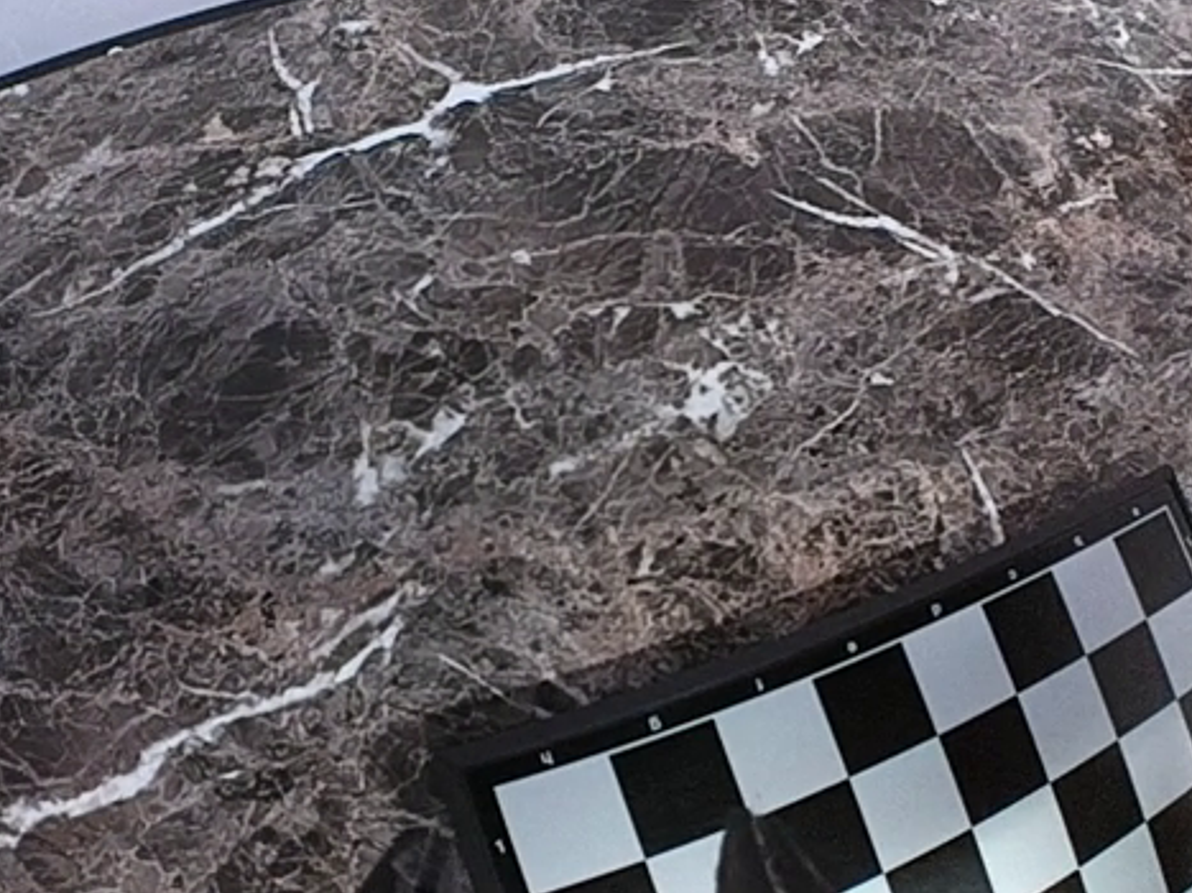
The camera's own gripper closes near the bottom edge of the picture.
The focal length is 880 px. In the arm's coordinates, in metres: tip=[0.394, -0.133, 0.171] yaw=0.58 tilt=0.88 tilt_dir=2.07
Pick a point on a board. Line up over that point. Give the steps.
Board: pixel (1019, 761)
Spot straight below the gripper: (540, 827)
Offset right in the image ≈ 0.147 m
Offset up in the image ≈ 0.008 m
Image right, in the arm's axes = (cos(yaw), sin(yaw)) = (cos(0.58), sin(0.58)) = (0.836, 0.548)
Image up, in the arm's axes = (-sin(yaw), cos(yaw)) = (-0.548, 0.836)
Move = offset right × image right + offset up × image up = 0.147 × (0.836, 0.548) + 0.008 × (-0.548, 0.836) = (0.119, 0.087) m
Goal = tip + move = (0.394, -0.133) + (0.119, 0.087) = (0.513, -0.046) m
Distance to move = √(0.119² + 0.087²) = 0.147 m
Lined up to begin with (within 0.02 m)? 0.147 ≥ 0.02, so no
